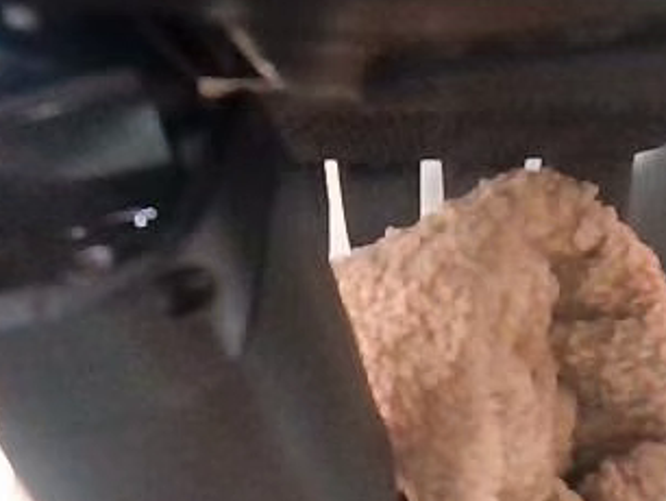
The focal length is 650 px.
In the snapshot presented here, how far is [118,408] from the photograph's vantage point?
0.062 meters

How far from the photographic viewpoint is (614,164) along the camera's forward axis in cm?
8.4

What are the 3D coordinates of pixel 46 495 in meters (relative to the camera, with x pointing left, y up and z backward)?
(0.028, -0.025, -0.067)

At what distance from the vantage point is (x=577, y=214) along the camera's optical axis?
0.079 meters

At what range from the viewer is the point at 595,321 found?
82 mm

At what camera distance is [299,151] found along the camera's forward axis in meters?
0.077

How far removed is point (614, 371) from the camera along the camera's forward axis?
80mm

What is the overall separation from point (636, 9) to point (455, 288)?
0.113ft

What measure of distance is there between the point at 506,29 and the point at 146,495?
0.056 metres

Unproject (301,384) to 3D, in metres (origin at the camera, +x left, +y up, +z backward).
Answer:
(0.003, -0.014, -0.067)

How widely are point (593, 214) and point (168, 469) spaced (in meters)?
0.057

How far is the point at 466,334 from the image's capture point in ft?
0.246

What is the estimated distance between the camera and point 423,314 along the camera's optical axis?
7.7 cm

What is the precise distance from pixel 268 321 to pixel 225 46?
0.079 ft

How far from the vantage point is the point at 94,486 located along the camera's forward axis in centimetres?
6.6

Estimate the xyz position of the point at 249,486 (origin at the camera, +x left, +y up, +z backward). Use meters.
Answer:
(0.009, -0.024, -0.067)

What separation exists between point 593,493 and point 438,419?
0.081 ft

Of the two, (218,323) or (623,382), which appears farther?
(623,382)

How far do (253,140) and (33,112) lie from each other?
0.018 metres
